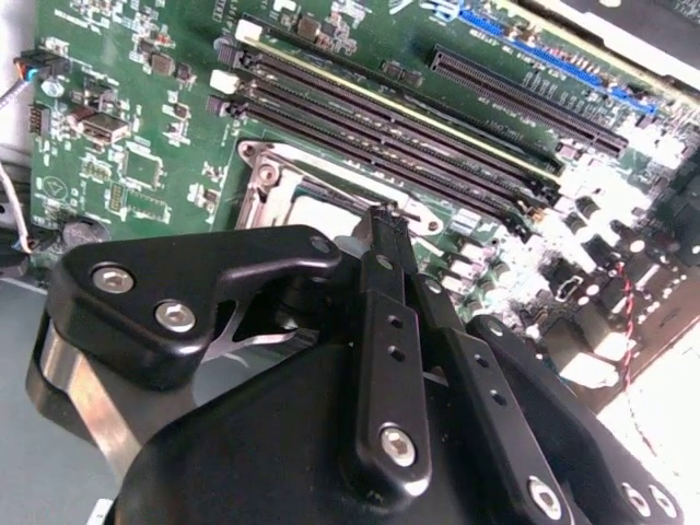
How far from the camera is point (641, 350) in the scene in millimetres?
208

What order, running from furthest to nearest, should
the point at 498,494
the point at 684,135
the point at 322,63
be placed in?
the point at 684,135, the point at 322,63, the point at 498,494

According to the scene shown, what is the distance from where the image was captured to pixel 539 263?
0.219 metres

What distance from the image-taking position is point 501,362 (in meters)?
0.108

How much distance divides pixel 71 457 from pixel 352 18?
0.698ft

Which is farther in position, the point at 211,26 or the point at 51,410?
the point at 211,26

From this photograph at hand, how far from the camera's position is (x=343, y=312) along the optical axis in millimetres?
109

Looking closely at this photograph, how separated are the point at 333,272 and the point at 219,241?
1.20 inches

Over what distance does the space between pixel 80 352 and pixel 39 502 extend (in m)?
0.141

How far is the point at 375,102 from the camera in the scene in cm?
17.8

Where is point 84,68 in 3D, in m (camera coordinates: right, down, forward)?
(-0.113, -0.082, 0.182)

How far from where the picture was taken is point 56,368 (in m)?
0.074

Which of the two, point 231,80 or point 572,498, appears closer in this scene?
point 572,498

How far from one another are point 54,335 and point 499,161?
0.172 metres

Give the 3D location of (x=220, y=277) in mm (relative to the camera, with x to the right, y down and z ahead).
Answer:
(-25, 3, 85)

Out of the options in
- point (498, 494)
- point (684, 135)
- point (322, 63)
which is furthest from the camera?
point (684, 135)

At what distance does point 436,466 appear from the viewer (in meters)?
0.072

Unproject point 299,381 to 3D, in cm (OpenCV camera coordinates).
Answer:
(-0.9, 2.1, 7.6)

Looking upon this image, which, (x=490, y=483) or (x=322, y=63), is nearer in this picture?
(x=490, y=483)

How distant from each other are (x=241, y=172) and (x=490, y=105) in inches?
4.51

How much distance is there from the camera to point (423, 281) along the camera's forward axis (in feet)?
0.413

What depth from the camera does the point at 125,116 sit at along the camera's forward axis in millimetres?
192

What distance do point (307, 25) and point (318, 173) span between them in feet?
0.197
